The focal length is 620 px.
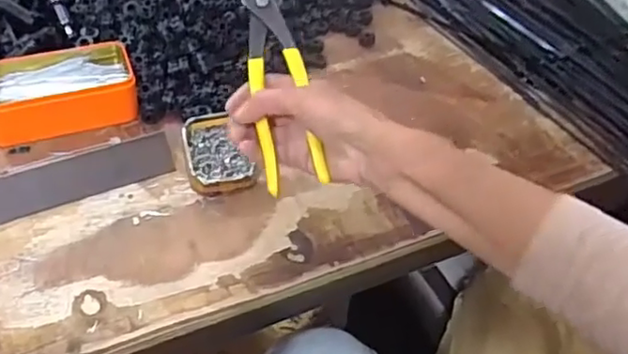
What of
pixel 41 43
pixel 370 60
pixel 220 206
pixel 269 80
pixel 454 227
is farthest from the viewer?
pixel 370 60

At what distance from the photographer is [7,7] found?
1.992 ft

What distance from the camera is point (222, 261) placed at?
1.621 ft

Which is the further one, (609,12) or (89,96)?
(609,12)

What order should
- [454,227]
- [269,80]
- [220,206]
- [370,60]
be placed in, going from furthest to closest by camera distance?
[370,60] → [220,206] → [269,80] → [454,227]

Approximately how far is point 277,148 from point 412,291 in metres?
0.821

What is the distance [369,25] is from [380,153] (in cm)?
34.0

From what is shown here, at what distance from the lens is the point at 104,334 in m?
0.443

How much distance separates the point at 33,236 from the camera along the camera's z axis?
49.3cm

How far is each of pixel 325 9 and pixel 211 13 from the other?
0.472ft

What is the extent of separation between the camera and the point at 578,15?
2.311 feet

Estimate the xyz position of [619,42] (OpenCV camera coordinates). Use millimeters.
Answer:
(318, -142, 676)

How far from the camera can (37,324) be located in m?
0.441

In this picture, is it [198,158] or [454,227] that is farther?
[198,158]

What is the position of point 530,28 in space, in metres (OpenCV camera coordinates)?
(0.239, -0.165, 0.706)

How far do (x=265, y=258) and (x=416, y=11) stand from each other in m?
0.402

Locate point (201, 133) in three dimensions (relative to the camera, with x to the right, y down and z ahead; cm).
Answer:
(-10.6, -4.1, 57.4)

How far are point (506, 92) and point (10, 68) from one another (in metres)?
0.504

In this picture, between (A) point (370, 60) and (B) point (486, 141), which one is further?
(A) point (370, 60)

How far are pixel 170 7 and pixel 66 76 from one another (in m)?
0.139

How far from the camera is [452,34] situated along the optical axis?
2.377 ft

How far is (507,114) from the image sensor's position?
62.8cm

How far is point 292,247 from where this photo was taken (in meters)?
0.508
